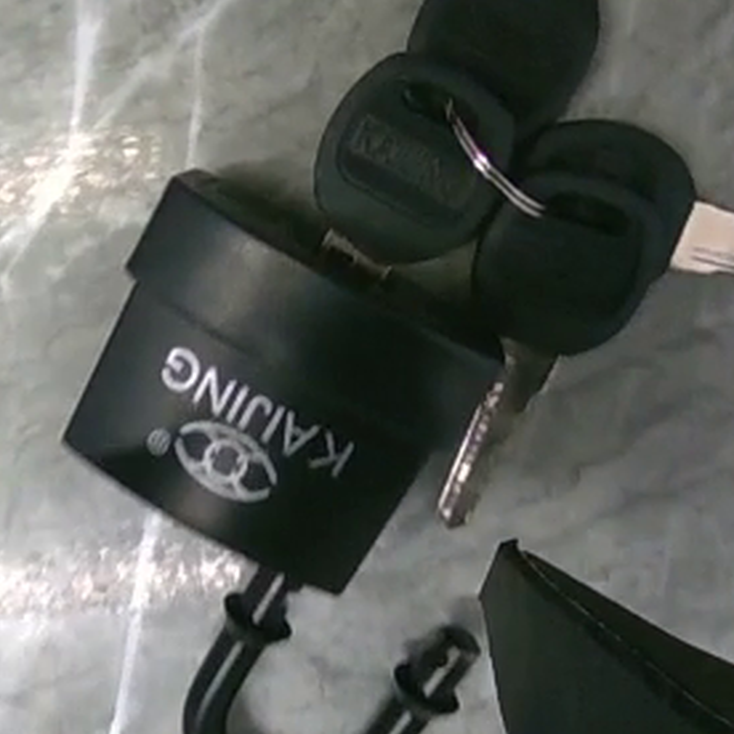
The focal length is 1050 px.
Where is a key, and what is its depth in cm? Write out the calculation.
Location: (397, 184)
Edges: (355, 249), (470, 76)
Apparent span = sqrt((470 - 355)^2 + (249 - 76)^2) = 208 px
True span: about 2.9 cm
Depth = focal length * true span / apparent span = 1050 * 2.9 / 208 = 14.6 cm
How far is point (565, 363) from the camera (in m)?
0.175
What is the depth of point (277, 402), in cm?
15.5
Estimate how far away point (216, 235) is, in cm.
15.1
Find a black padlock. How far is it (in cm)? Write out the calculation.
Location: (272, 397)
Edges: (126, 312), (417, 473)
Apparent span = sqrt((417 - 126)^2 + (473 - 312)^2) = 333 px
True span: about 5.0 cm
Depth = focal length * true span / apparent span = 1050 * 5.0 / 333 = 15.8 cm
